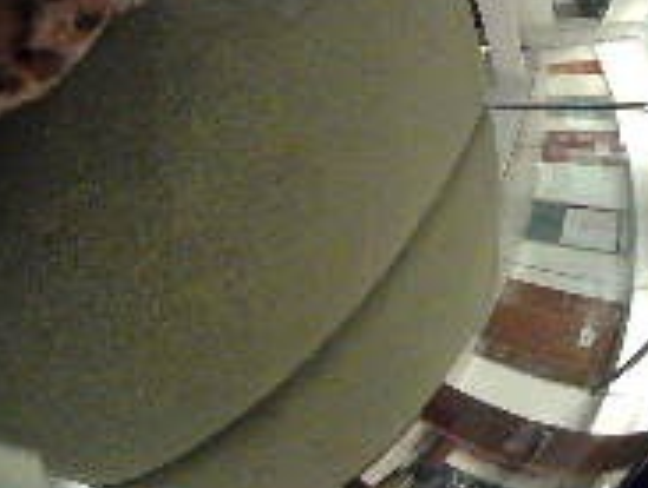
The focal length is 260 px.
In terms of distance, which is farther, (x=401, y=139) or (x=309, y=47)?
(x=401, y=139)

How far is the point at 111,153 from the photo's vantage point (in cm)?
8.4

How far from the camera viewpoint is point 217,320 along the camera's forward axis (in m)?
0.153

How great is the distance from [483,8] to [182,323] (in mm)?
5216

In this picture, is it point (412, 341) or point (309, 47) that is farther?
point (412, 341)

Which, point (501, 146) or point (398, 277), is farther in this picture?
point (501, 146)

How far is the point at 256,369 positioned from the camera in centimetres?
19.1

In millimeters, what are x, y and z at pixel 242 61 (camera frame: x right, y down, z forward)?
(-39, -88, 104)

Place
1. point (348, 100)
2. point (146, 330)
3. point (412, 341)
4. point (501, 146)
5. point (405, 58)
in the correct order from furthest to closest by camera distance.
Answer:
point (501, 146), point (412, 341), point (405, 58), point (348, 100), point (146, 330)

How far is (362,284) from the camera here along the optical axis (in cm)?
23.8

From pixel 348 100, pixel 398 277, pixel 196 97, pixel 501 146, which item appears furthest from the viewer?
pixel 501 146

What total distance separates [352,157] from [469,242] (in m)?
0.331

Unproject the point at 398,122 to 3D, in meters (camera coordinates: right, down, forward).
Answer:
(0.066, -0.097, 0.204)

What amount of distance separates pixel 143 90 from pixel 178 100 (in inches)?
0.67

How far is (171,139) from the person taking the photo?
99mm

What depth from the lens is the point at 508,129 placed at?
8.883 feet

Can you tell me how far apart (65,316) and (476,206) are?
1.602 feet

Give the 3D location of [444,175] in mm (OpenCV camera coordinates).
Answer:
(141, -70, 290)

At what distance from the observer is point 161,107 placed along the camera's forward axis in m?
0.090

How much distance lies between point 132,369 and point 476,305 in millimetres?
686

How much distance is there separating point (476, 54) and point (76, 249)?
1.631ft

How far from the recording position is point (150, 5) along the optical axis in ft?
0.212

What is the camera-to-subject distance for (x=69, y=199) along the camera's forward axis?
79 mm
